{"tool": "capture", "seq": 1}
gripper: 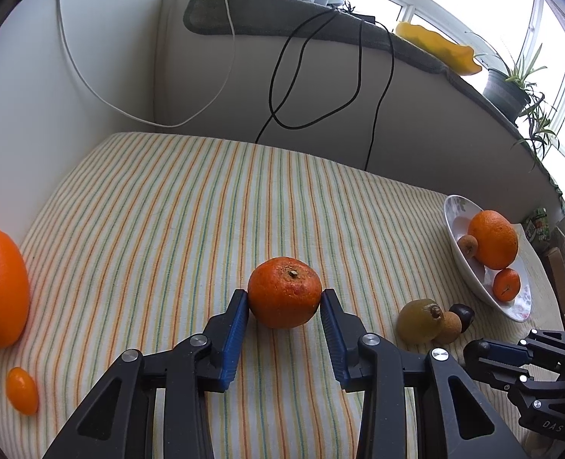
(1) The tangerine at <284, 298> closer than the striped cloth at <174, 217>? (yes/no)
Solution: Yes
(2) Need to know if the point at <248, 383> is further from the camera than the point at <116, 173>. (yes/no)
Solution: No
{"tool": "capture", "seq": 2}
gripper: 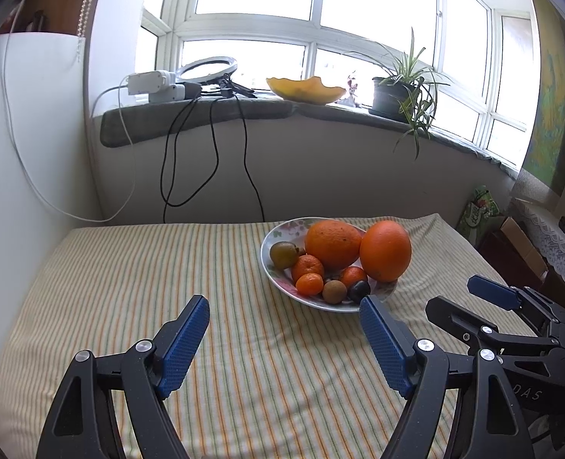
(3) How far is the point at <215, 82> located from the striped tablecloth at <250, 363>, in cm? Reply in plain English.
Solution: My estimate is 76.0 cm.
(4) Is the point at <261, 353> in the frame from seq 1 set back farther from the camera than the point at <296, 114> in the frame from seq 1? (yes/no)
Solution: No
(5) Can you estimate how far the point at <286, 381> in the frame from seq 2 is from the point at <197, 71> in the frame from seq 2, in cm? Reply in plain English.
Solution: 100.4 cm or so.
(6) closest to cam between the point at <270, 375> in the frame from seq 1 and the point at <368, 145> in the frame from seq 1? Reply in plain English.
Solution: The point at <270, 375> in the frame from seq 1, I think.
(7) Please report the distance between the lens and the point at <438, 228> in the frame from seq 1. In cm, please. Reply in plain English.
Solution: It's about 23.5 cm away.
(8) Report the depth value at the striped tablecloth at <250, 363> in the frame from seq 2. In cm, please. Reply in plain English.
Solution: Looks like 19.3 cm.
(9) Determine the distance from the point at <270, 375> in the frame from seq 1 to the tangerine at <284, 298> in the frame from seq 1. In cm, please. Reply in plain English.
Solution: That's roughly 4.5 cm.
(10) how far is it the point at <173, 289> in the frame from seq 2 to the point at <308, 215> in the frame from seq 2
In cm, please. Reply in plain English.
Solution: Estimated: 40.0 cm.
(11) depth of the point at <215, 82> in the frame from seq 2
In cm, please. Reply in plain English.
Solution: Depth: 62.6 cm.
